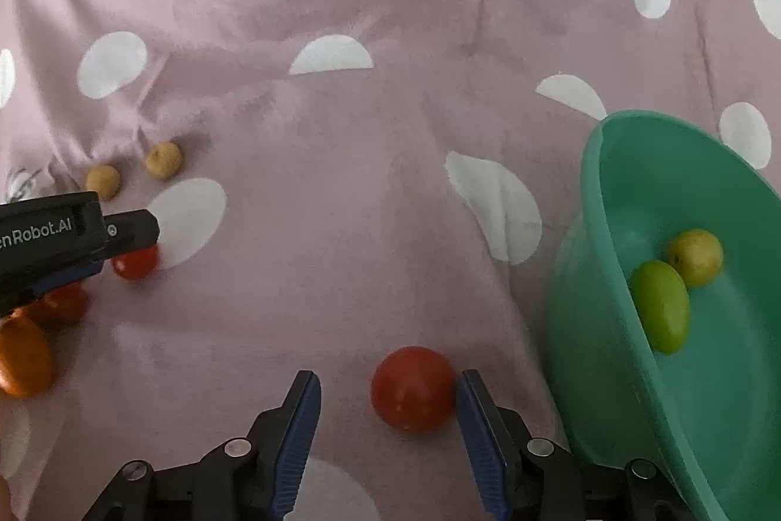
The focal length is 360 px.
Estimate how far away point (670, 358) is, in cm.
14.8
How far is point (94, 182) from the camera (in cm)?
19.1
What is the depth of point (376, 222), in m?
0.181
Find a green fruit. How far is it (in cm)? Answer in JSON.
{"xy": [659, 294], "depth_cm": 13.3}
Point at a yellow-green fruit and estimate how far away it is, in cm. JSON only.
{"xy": [695, 252], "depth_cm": 14.8}
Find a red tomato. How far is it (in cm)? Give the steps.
Position in the image: (414, 382)
Edge pixels: (412, 432), (414, 346)
Apparent span = √((414 − 412)² + (432 − 346)²) = 86 px
Physical span ≈ 3.0 cm
Depth = focal length × physical span / apparent span = 360 × 3.0 / 86 = 12.6 cm
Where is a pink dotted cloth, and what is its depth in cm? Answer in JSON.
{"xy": [381, 74], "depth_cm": 21.1}
